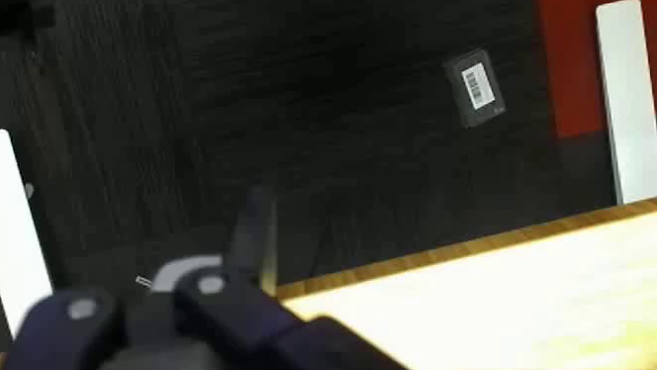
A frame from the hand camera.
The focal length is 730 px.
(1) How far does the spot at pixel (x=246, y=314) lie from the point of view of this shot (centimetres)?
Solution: About 11.0 cm
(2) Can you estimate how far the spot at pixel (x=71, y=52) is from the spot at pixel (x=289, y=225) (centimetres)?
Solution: About 46.0 cm
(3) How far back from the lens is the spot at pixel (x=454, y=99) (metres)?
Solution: About 1.255 m
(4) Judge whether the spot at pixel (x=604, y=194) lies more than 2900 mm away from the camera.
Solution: No
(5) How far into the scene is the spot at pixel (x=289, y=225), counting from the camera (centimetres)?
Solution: About 128.1 cm
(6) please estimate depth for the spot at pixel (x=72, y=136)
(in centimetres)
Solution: About 119.4 cm
